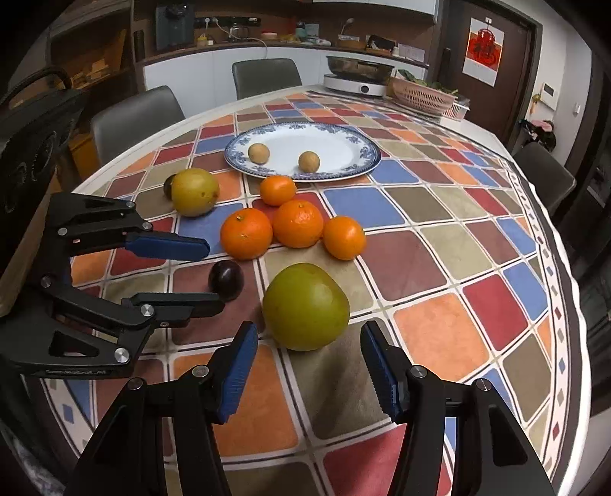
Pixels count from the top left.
Query: What's the camera-distance offset of the yellow fruit near (x=194, y=191) beyond the green fruit near (x=305, y=306)? Report lengths in cm.
Result: 7.2 cm
Query: Compare the depth of the desk near (x=438, y=267) and the point at (x=244, y=422). Which is farther?
Result: the desk near (x=438, y=267)
Query: What's the straight distance from the point at (x=411, y=348) over to the green fruit near (x=305, y=306)? Report lengths in cm.
Result: 8.4 cm
Query: Is it the point at (x=222, y=340) or the point at (x=246, y=257) that's closer to the camera?
Result: the point at (x=222, y=340)
Query: What depth does the camera see the point at (x=191, y=112) at? Report lengths in cm.
Result: 86.3 cm
